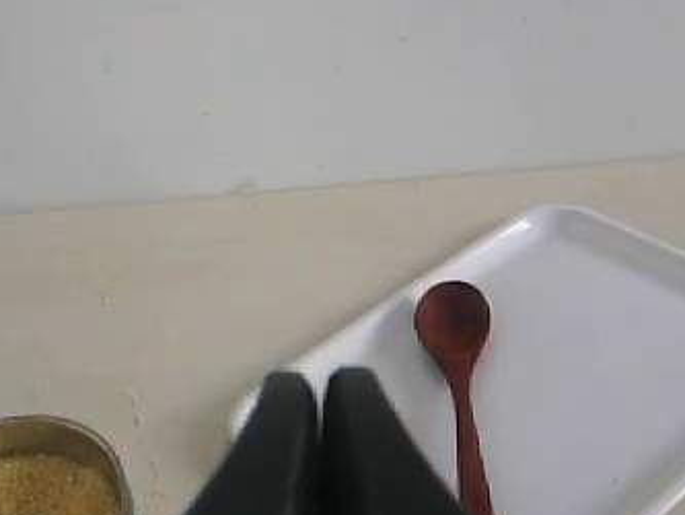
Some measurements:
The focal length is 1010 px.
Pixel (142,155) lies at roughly 72.8 cm from the camera.
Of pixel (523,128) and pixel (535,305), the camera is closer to pixel (535,305).
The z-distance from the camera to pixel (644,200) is 63.7 cm.
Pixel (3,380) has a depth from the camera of 61.4 cm.
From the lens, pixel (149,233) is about 71.7 cm away.
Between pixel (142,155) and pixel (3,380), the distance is 19.4 cm.
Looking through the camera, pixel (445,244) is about 64.0 cm away.
